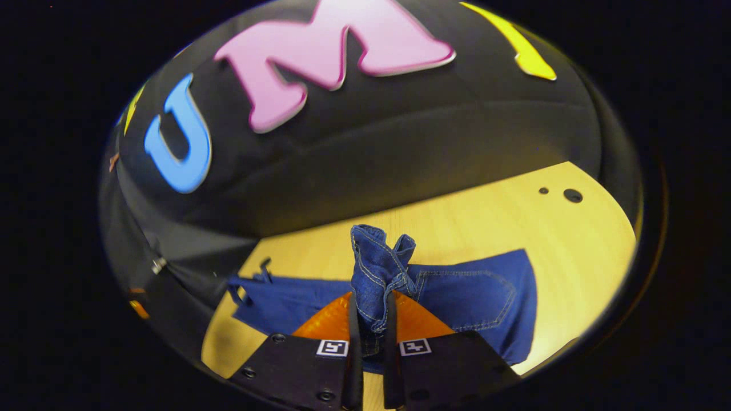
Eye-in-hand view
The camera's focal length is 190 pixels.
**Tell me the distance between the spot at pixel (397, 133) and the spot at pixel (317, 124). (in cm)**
16.9

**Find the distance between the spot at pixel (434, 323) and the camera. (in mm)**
89

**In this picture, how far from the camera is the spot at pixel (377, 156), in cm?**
38.9

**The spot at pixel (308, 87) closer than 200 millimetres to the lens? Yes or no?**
No.

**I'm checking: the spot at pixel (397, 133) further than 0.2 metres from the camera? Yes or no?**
Yes.

